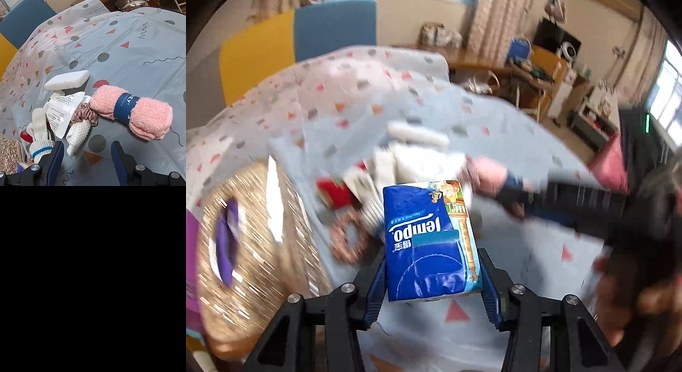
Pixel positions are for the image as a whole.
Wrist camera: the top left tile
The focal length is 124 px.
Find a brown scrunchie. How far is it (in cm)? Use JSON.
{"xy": [84, 114], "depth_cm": 18.9}
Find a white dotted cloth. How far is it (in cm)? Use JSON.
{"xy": [79, 133], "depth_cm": 18.3}
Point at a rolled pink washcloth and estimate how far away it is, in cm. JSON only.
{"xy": [132, 111], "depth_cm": 15.0}
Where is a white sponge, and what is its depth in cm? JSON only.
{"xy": [68, 81], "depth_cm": 24.9}
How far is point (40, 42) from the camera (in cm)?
46.0
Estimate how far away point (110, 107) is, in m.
0.172
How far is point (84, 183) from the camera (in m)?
0.178
